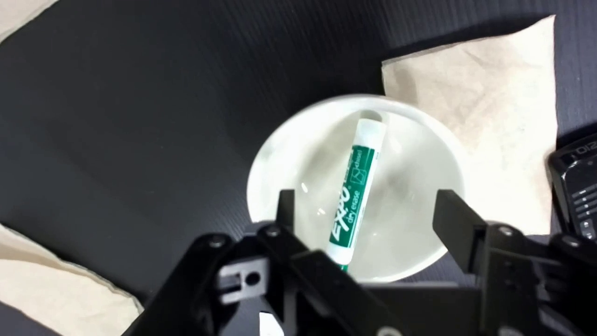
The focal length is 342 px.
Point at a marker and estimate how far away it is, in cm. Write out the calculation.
Pixel: (356, 191)
Edge pixels: (341, 190), (367, 197)
Size in pixels = sqrt((367 - 341)**2 + (197 - 190)**2) = 27 px
Actual size ~ 1.5 cm
Distance from the camera = focal length * actual size / size in pixels = 342 * 1.5 / 27 = 19.0 cm
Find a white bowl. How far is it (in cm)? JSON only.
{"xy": [410, 195], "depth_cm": 23.7}
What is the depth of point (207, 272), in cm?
9.8
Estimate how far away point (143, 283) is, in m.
0.332
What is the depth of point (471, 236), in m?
0.129
